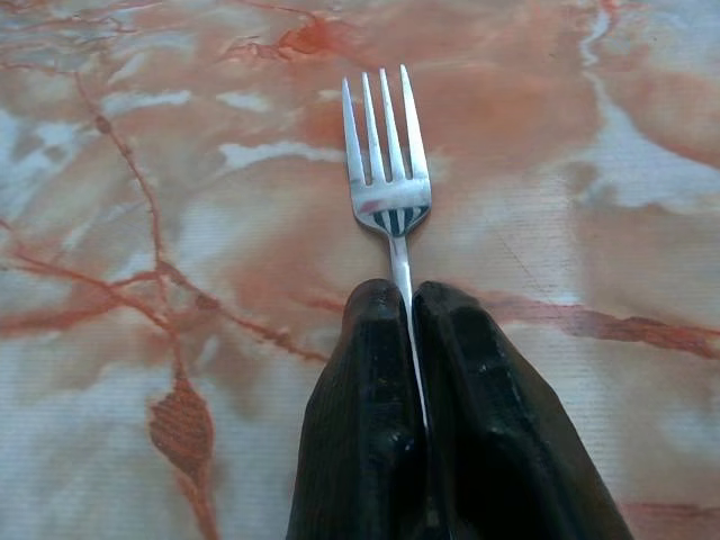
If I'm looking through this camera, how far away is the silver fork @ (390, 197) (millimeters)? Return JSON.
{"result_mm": 129}
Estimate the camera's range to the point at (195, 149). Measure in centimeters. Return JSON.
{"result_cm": 15.7}
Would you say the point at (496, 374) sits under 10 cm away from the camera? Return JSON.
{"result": true}
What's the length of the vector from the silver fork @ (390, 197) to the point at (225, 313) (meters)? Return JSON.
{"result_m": 0.055}
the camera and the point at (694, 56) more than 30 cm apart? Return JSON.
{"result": false}
